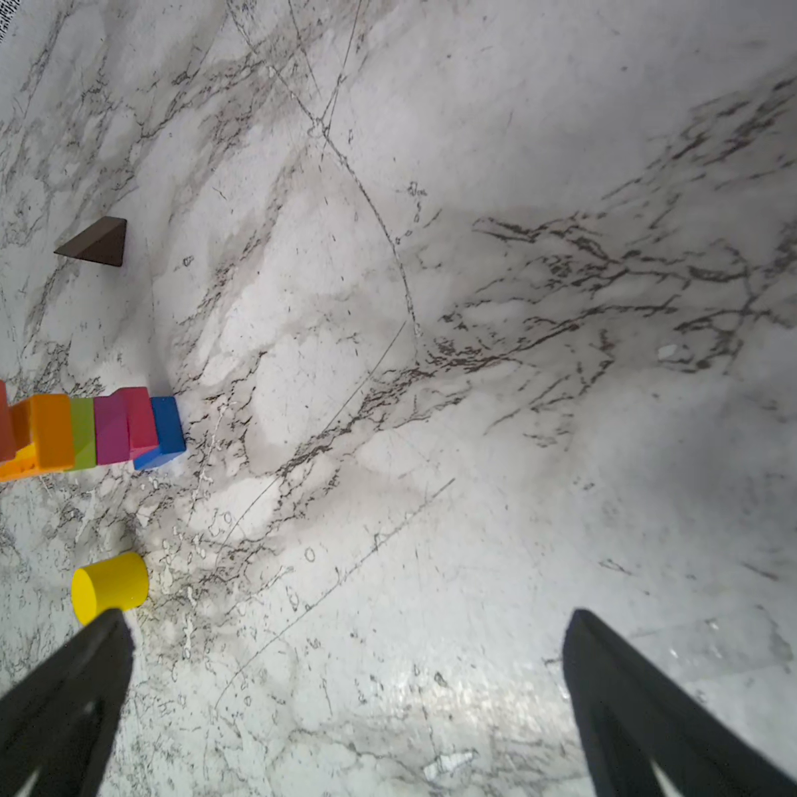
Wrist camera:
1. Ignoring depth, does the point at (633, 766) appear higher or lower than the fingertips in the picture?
lower
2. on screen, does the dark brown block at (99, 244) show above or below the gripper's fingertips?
above
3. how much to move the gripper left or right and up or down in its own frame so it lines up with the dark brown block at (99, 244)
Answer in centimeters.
left by 14.5 centimetres; up by 3.7 centimetres
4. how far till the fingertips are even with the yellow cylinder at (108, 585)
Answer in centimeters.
around 11.3 centimetres
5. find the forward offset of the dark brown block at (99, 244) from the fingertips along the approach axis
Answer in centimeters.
around 21.1 centimetres
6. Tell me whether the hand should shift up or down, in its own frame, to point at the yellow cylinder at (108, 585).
down
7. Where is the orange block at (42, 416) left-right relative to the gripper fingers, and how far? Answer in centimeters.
left by 11.9 centimetres
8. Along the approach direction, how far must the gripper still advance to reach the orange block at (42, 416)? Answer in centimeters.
around 9.1 centimetres
